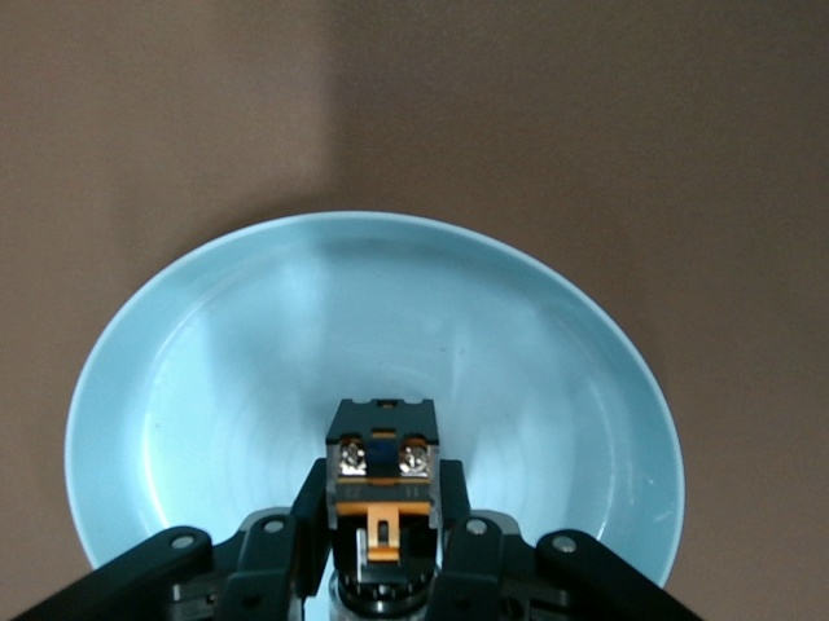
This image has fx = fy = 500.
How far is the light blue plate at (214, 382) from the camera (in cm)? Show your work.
Physical size ≈ 16.7 cm
Edges: (78, 384), (665, 403)
Size in the image = √((665 - 78)² + (403 - 384)²) = 587 px
Distance from the camera = focal length · physical size / size in the image = 500 · 16.7 / 587 = 14.2 cm
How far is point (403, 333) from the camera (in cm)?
14.7
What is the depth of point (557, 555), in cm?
10.5
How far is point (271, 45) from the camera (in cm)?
13.3
